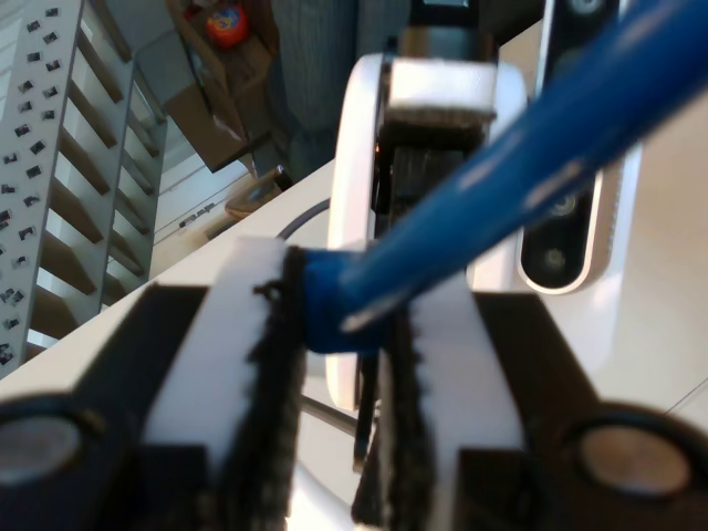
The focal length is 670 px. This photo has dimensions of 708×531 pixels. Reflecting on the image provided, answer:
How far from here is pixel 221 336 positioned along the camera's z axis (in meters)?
0.080

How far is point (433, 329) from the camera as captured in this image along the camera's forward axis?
82 millimetres

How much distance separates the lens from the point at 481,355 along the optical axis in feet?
0.255

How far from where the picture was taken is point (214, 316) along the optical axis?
0.277 ft
